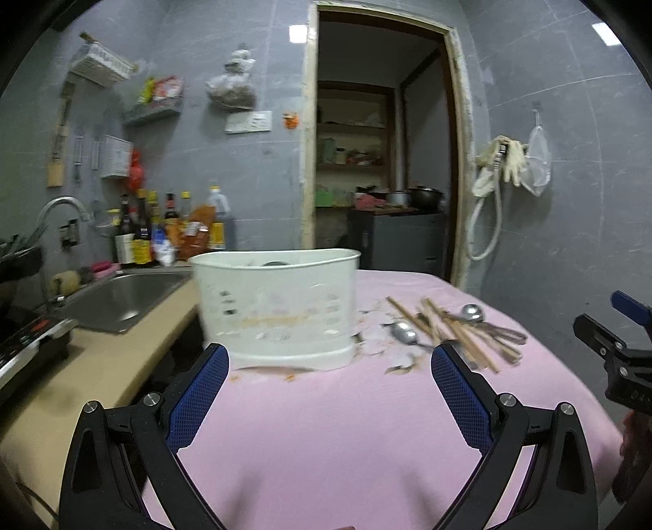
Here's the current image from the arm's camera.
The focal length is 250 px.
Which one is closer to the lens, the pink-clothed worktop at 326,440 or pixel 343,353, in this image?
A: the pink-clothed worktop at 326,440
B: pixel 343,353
A: the pink-clothed worktop at 326,440
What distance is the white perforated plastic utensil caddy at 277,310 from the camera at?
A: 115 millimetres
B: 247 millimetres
B: 247 millimetres
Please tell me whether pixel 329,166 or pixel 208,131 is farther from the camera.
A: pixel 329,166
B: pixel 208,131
A: pixel 329,166
